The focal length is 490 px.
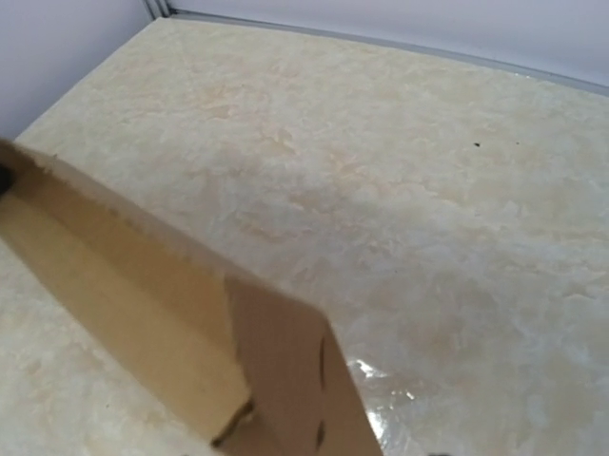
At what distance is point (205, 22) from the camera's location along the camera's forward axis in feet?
2.58

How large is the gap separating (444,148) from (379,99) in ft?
0.38

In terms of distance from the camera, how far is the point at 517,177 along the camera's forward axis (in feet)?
1.45

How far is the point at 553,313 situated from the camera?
0.35 m

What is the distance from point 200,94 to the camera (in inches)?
25.46

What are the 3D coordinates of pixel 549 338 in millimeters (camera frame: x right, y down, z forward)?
(192, 85, 344)

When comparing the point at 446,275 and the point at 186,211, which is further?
the point at 186,211

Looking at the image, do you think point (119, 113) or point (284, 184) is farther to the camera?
point (119, 113)

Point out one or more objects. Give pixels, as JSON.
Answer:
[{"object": "box", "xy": [115, 286]}]

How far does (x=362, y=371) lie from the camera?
14.35 inches

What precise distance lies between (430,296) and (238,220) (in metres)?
0.21

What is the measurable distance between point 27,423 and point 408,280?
0.37 metres

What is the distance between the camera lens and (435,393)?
34.1 cm

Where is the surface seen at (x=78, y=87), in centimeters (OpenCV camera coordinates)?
(-37.0, -23.5, 75.3)

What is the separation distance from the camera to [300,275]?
0.43 m

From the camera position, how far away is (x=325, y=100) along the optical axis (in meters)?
0.58

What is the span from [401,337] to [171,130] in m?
0.40

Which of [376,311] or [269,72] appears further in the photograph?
[269,72]
